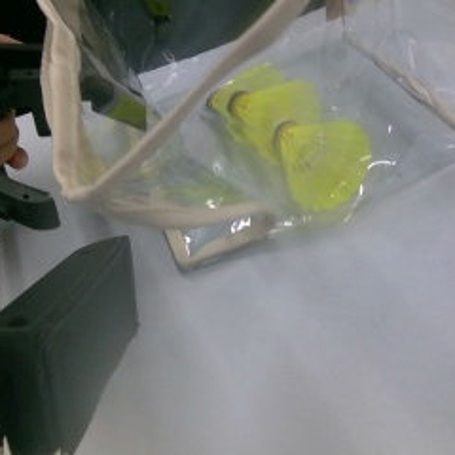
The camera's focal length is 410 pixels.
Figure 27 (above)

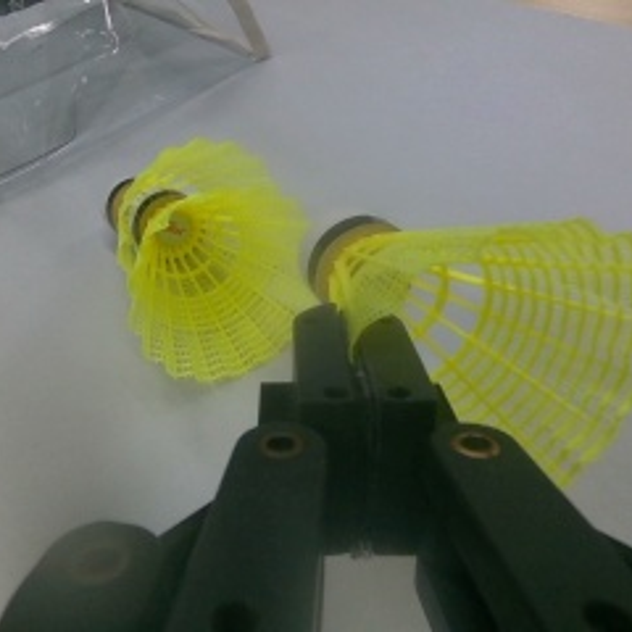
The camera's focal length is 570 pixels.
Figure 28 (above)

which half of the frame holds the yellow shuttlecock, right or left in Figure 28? Left
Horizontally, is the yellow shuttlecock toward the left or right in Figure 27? Right
